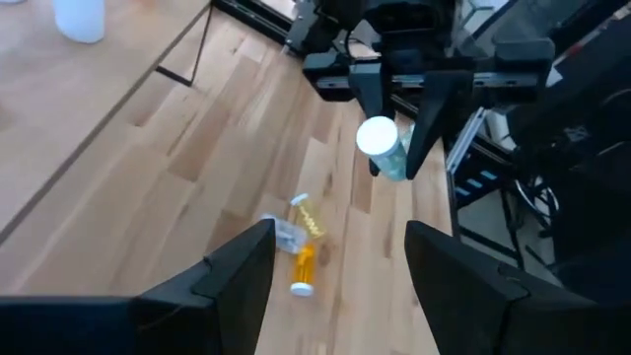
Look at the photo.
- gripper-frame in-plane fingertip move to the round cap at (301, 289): 31 millimetres to the left, then 200 millimetres down.
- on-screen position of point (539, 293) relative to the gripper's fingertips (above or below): Below.
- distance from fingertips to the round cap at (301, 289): 299 millimetres.
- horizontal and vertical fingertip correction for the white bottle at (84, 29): 203 millimetres to the left, then 84 millimetres up.
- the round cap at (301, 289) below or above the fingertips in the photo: Below.
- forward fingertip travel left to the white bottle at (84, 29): 190 millimetres.
